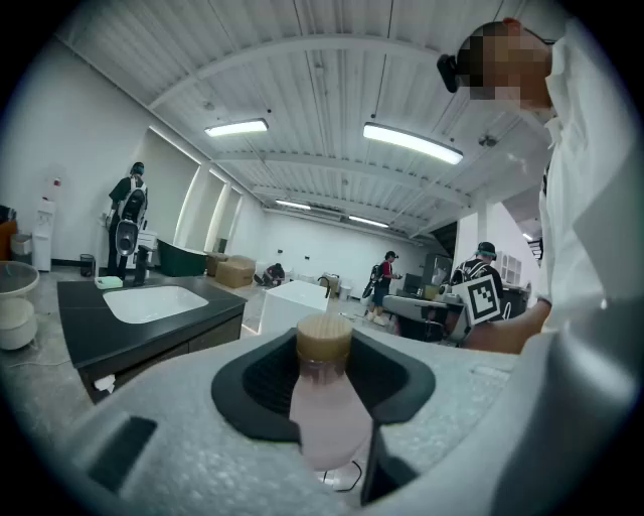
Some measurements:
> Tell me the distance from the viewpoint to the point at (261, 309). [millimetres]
2512 mm
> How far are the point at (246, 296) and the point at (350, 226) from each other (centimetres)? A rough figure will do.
381 cm
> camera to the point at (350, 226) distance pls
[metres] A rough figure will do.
5.07 m
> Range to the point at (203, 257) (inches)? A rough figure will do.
120 in
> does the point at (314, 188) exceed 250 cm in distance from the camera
yes
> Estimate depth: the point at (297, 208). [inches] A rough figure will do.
204 in
